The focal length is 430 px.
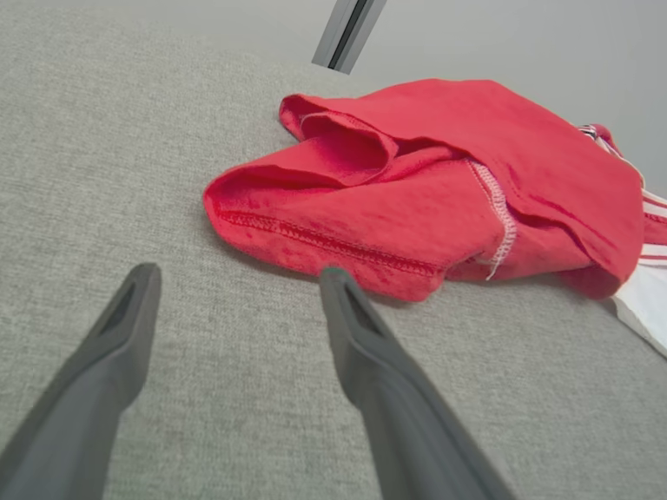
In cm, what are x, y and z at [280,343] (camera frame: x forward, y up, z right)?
(14.5, -3.2, -1.8)

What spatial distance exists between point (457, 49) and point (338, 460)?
0.720m

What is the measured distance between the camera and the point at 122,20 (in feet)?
0.920

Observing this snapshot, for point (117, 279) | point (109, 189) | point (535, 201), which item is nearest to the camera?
point (117, 279)

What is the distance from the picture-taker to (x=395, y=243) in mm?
169

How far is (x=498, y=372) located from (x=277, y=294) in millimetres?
94

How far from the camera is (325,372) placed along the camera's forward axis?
0.145 metres

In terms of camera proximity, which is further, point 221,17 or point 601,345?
point 221,17

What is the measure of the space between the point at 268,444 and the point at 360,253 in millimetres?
78

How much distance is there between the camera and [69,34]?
23.3cm

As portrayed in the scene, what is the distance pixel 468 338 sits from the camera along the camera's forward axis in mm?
187

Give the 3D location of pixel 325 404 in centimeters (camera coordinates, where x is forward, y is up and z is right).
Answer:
(13.8, -5.0, -0.3)

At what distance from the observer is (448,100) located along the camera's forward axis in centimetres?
26.1

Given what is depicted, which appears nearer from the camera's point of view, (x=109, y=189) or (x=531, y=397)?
(x=109, y=189)

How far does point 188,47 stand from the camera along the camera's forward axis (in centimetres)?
28.9

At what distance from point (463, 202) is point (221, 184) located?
10.3 centimetres

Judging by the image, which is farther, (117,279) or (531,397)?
(531,397)

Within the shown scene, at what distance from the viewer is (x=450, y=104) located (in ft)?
0.842

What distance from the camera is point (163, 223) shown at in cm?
15.6

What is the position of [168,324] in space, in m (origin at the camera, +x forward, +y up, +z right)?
(0.130, -0.024, -0.053)

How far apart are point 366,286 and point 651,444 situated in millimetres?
138

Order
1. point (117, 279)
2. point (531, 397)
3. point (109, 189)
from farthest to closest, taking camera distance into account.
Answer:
point (531, 397)
point (109, 189)
point (117, 279)

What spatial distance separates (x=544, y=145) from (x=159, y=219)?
0.211 m
